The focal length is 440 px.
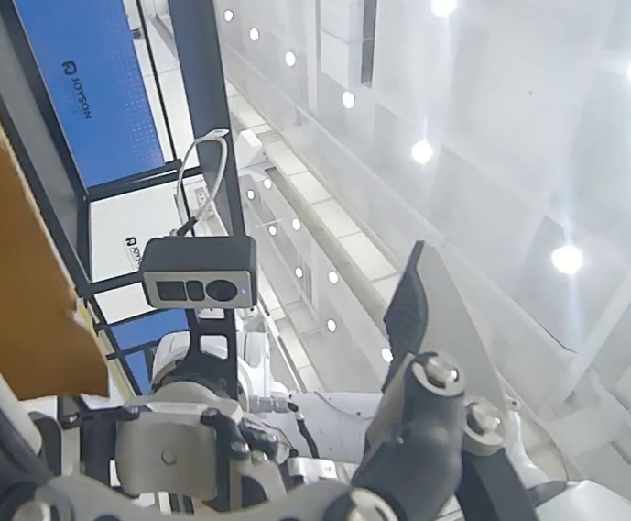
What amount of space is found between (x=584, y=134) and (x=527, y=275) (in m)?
1.775

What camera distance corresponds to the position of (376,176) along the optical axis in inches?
257.40

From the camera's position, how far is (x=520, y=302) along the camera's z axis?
614.4 cm

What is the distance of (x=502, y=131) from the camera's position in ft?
17.334

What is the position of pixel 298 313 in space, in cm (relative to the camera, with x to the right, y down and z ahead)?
(-28.9, 85.9, 741.7)

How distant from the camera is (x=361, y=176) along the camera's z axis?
261.18 inches

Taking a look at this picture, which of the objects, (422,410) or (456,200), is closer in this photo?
(422,410)

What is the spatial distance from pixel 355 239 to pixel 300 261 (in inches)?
39.71

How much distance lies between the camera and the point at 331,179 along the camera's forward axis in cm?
704.3

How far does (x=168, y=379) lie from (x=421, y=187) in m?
6.232

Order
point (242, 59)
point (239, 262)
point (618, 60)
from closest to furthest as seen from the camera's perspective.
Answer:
1. point (239, 262)
2. point (618, 60)
3. point (242, 59)

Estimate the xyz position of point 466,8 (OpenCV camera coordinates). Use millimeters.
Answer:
(1561, -2592, 4776)

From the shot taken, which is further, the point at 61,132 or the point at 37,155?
the point at 61,132

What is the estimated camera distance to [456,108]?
215.69 inches

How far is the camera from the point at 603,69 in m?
4.455

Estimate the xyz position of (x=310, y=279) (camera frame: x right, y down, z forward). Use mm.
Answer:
(-96, 303, 7369)

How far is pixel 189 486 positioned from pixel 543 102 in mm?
5450

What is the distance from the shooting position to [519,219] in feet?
18.336

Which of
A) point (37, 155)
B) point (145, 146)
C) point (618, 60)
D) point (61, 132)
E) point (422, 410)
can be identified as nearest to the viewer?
point (422, 410)

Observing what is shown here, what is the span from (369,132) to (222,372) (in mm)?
6348

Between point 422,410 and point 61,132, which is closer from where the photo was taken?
point 422,410

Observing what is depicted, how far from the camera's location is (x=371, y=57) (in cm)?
571.8

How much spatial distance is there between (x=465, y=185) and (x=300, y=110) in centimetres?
265.3
